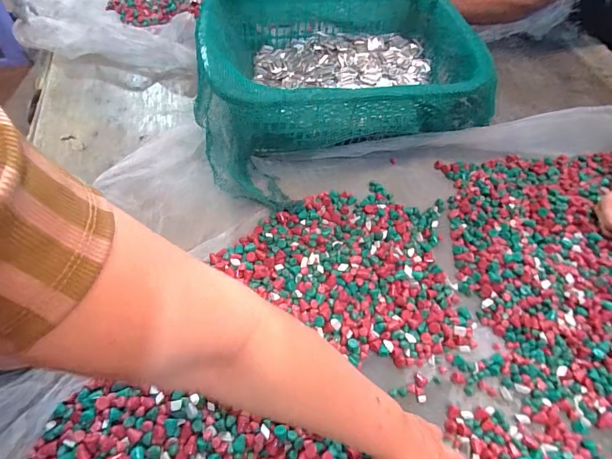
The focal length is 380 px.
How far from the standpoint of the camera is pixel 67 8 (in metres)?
0.846

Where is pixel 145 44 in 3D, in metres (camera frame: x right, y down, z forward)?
(-0.329, -0.379, 0.759)

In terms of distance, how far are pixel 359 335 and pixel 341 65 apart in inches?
20.28

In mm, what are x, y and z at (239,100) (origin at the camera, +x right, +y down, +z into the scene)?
(-95, -184, 534)

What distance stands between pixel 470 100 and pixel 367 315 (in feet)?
1.301

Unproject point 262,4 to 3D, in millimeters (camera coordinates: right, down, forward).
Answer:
(-84, -438, 726)

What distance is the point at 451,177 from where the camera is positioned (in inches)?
26.99

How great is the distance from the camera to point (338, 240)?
1.878 ft

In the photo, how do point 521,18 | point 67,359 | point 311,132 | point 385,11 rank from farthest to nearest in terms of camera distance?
point 521,18 → point 385,11 → point 311,132 → point 67,359

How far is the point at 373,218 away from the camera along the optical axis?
0.605 m

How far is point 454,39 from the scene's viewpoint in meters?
0.682

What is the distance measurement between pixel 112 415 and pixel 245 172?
0.360 meters

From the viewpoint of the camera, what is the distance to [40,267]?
0.148 m

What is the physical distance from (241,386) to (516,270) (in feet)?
1.550

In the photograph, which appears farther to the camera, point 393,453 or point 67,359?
point 393,453

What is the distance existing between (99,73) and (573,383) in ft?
3.178

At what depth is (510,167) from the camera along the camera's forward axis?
0.694 m

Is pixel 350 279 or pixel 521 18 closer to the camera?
pixel 350 279

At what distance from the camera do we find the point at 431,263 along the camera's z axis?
579 mm

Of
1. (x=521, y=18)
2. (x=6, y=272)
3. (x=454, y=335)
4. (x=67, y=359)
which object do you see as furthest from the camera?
(x=521, y=18)

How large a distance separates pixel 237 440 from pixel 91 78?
739 millimetres

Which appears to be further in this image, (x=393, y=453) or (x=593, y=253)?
(x=593, y=253)

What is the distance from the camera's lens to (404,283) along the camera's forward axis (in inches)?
21.66
